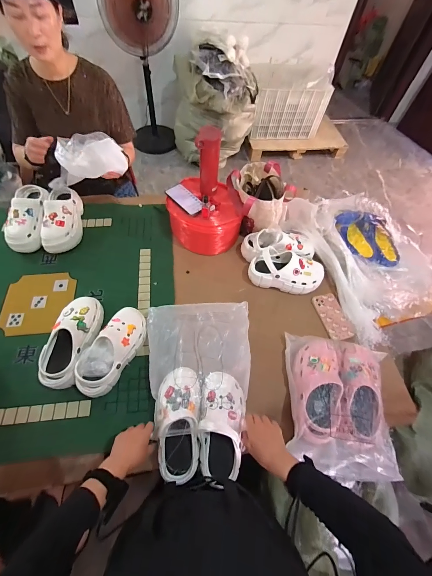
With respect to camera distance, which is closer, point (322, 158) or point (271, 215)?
point (271, 215)

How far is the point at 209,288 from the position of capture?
92.6 centimetres

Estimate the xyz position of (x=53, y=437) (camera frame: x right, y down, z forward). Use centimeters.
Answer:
(-40.5, 37.4, 65.5)

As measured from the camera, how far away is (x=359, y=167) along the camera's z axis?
211.8 cm

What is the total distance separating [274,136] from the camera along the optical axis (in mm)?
2034

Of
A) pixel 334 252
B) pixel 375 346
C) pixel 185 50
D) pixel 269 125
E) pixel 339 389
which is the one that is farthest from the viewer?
pixel 269 125

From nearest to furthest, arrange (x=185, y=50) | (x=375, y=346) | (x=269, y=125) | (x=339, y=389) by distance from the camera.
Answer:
(x=339, y=389) → (x=375, y=346) → (x=185, y=50) → (x=269, y=125)

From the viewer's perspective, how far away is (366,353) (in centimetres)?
71.5

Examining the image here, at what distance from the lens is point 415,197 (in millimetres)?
1862

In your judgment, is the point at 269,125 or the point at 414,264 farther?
the point at 269,125

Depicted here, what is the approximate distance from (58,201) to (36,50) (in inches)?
17.51

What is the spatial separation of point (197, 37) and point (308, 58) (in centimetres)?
83.8

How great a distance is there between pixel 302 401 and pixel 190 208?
0.67 metres

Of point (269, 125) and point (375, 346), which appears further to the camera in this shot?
point (269, 125)

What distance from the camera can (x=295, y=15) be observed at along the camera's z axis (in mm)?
1725

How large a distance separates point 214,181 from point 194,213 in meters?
0.14

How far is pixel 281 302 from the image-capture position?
892 mm

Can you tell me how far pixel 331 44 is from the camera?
73.05 inches

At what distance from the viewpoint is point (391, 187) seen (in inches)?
77.80

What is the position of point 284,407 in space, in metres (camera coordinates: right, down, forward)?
(0.187, 0.326, 0.716)

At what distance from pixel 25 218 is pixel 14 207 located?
0.05 metres

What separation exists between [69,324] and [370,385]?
2.540 ft

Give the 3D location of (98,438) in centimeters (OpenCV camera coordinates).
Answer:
(-29.4, 37.6, 65.7)
